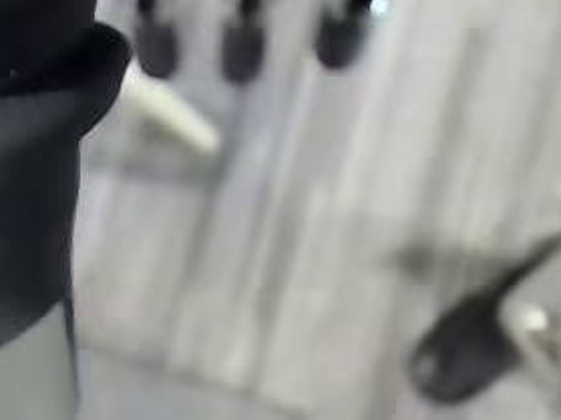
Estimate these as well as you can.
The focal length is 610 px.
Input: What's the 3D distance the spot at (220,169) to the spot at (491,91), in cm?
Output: approx. 29.1 centimetres
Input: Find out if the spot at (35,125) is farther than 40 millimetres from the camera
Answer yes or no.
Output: yes
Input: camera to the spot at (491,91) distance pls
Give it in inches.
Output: approx. 23.7 inches
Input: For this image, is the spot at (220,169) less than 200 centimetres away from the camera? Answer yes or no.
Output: yes
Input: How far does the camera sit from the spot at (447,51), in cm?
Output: approx. 61.2 centimetres
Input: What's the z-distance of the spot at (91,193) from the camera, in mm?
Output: approx. 703 millimetres
